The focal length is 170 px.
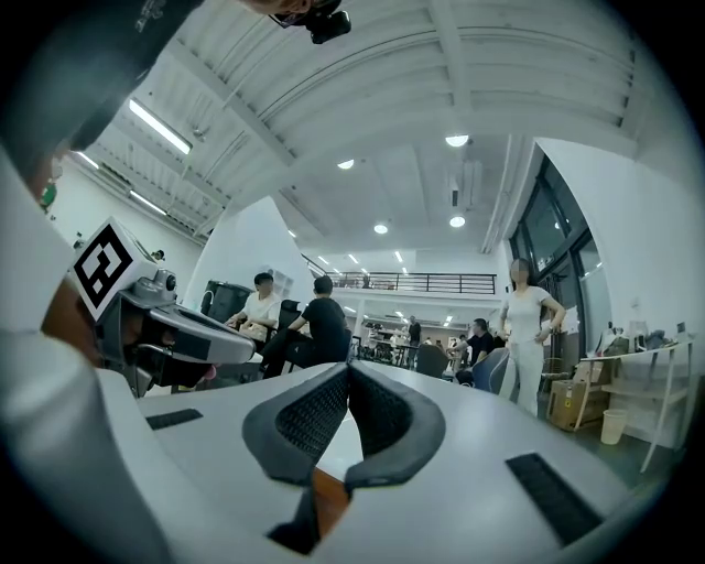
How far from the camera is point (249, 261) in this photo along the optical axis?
123.47 inches

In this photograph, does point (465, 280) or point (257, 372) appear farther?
point (465, 280)

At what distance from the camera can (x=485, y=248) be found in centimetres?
554.4

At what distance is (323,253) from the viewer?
8.40 m

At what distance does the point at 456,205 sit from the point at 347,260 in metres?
5.36

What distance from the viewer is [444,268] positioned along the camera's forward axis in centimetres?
620.7

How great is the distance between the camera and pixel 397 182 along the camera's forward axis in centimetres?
465.6

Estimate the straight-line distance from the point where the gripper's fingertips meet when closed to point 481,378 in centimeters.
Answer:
122.4

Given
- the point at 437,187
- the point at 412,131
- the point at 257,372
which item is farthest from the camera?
the point at 437,187

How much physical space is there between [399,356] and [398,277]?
311.6 cm

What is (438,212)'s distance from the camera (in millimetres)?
5224

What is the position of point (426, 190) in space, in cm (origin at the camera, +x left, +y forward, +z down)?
(-234.5, 459.3, -264.7)

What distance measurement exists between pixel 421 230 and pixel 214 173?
21.935 ft

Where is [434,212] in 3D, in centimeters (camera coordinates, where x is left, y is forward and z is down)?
(-291.1, 527.4, -220.1)

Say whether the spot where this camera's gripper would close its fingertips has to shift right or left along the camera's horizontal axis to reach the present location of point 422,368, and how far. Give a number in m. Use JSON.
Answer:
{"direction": "right", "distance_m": 0.913}

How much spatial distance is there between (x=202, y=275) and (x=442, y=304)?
6.82 meters

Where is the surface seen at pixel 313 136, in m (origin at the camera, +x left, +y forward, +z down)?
(0.417, 1.451, -1.494)

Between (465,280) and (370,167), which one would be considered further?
(465,280)

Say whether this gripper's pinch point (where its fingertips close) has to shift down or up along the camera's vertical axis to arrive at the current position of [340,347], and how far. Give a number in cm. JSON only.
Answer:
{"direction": "down", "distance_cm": 60.6}

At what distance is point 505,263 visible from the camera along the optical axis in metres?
4.40

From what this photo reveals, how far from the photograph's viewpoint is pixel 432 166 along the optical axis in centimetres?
384.2

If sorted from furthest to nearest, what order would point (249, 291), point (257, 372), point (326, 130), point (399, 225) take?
point (399, 225) → point (249, 291) → point (326, 130) → point (257, 372)

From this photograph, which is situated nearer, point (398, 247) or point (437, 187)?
point (437, 187)

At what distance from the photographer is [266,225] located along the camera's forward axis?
11.904 feet

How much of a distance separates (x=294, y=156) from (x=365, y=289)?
227.83 inches

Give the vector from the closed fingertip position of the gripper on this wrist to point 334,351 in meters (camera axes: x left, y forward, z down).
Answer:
(0.147, 1.244, 0.622)

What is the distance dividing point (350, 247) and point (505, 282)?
6.49 meters
